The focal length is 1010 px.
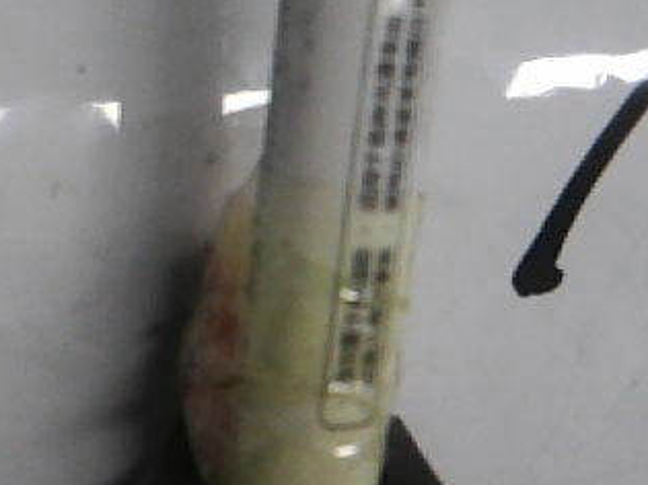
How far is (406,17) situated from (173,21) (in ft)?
0.108

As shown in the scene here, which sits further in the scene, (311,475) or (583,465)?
(583,465)

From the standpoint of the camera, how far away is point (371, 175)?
0.290 feet

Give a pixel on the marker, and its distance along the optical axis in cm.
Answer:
[350,60], 8.6 cm

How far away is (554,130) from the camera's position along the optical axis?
0.430 ft

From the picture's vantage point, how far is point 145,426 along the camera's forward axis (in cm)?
11.7

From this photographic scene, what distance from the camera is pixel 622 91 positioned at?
13.4cm

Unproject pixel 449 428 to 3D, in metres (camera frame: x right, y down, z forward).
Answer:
(0.016, 0.024, 0.134)

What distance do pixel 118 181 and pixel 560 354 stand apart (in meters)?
0.066

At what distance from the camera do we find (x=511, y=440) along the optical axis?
0.139 m

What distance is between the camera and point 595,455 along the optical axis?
145mm

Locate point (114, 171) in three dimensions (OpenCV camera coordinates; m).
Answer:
(-0.023, -0.008, 0.109)

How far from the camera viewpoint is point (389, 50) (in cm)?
8.6

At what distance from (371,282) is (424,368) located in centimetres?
4.2

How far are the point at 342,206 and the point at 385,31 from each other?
0.016 meters

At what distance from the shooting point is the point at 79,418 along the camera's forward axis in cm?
11.4
